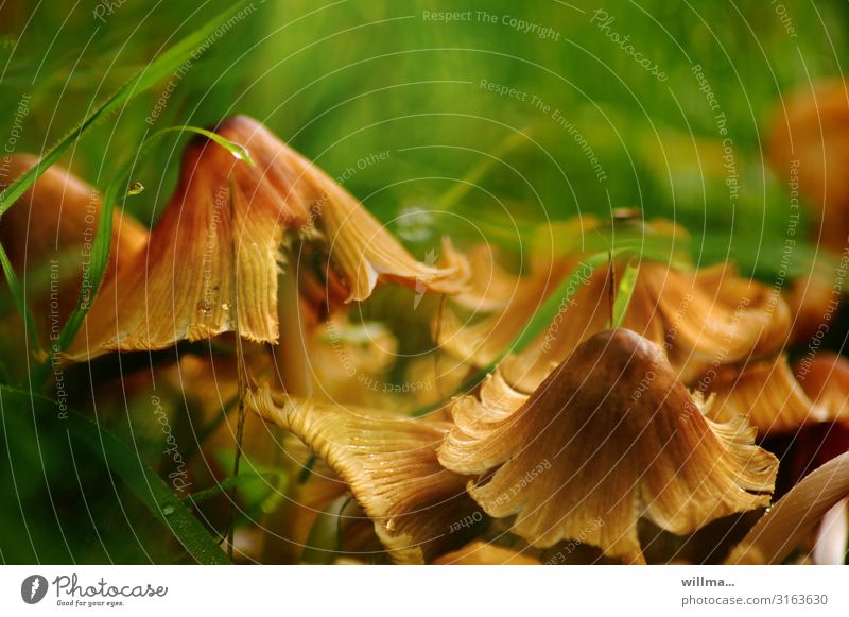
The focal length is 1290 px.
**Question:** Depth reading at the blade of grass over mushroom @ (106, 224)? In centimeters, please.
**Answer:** 14.2

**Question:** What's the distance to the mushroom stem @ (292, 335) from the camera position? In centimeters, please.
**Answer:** 14.3

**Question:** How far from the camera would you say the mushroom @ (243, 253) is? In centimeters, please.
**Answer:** 14.0

